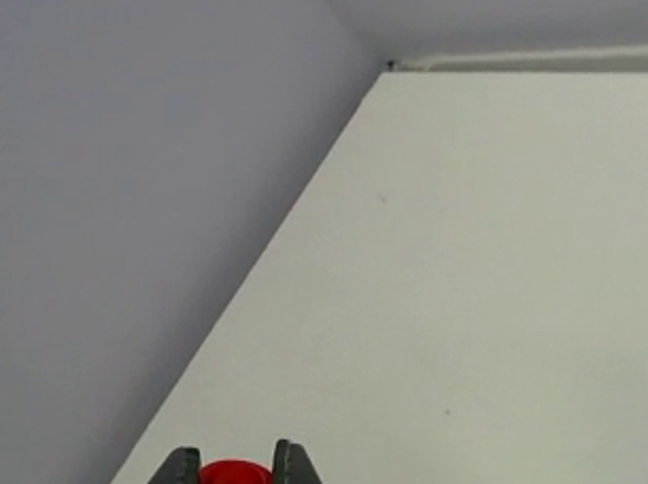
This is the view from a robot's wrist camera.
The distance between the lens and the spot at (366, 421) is 57.6 centimeters.
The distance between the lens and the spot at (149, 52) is 77.1 centimeters.
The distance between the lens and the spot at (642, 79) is 59.7 centimeters.
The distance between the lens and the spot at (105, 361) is 79.8 centimeters.
